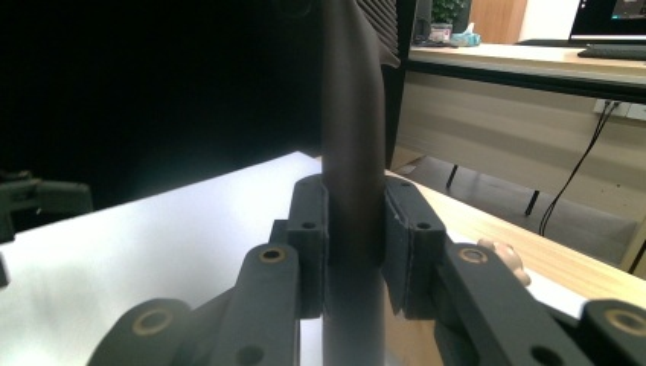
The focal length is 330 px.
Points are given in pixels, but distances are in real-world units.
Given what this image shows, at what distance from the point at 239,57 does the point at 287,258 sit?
3.126ft

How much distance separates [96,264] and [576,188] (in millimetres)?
1475

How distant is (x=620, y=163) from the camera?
1103 millimetres

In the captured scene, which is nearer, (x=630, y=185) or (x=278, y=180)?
(x=278, y=180)

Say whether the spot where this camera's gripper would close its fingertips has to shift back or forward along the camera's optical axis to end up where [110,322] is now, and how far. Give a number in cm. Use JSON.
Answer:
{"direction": "forward", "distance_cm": 16.9}

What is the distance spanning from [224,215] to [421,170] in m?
1.938

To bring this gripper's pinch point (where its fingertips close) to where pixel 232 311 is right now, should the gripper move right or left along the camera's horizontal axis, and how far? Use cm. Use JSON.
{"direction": "left", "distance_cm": 2.4}

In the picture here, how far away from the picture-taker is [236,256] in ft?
1.166

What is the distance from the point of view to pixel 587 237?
57.12 inches

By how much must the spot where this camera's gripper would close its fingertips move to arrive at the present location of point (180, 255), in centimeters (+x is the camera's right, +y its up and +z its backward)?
(-16.4, -7.3, -24.8)

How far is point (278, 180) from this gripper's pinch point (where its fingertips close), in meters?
0.409

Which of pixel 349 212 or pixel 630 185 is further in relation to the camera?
pixel 630 185

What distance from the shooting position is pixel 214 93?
0.894 meters

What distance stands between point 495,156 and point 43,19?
1.512 m

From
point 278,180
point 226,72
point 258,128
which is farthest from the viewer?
point 258,128

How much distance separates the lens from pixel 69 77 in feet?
2.174

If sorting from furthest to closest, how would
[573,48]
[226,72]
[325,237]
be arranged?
[573,48]
[226,72]
[325,237]

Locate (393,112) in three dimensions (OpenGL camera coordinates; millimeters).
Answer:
(288, 282, -1336)

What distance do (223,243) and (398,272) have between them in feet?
1.077

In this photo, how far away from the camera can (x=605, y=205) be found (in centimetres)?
117.5

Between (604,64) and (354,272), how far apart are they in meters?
1.296

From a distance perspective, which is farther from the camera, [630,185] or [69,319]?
[630,185]

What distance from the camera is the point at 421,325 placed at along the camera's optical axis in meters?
0.208

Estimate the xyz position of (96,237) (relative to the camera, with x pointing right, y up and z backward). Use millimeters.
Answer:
(-272, -66, -396)

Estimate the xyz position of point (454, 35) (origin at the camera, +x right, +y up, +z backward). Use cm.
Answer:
(69.7, 77.0, -173.3)

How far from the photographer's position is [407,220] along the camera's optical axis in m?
0.078

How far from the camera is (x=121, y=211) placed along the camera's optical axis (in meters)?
0.447
